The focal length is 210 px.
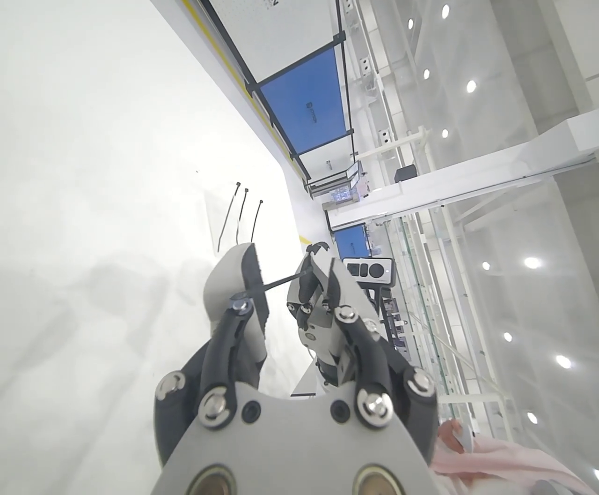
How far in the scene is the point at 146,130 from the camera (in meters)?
0.214

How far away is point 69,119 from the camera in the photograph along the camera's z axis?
151 millimetres

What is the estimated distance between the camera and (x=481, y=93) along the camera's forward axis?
9.097ft

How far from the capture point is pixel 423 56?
357.7cm

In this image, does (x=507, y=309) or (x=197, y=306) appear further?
(x=507, y=309)

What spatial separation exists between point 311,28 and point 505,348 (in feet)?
15.939

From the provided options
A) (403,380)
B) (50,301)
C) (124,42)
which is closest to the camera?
(403,380)

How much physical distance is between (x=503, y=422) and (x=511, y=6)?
5.569 metres

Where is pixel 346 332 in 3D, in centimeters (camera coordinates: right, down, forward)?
(2.2, 3.3, 8.1)

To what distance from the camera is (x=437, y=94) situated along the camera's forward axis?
3441 mm

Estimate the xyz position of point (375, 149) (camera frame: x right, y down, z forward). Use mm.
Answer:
(1536, -1769, 3759)

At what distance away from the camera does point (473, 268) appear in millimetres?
3577

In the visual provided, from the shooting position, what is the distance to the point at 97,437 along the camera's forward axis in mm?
135

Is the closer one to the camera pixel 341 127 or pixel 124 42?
pixel 124 42

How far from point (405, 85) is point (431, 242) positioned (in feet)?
9.543

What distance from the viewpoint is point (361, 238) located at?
3759 mm

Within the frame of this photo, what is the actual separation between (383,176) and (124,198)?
4.366 m

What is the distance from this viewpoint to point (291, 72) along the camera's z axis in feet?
6.340

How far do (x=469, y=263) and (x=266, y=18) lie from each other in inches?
172.38

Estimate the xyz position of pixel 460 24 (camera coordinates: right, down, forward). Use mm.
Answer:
(2343, -3065, 2869)

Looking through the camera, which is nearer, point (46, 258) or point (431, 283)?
point (46, 258)

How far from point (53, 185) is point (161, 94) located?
6.84 inches

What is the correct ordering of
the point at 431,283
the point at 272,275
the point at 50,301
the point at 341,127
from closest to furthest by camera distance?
the point at 50,301 < the point at 272,275 < the point at 341,127 < the point at 431,283
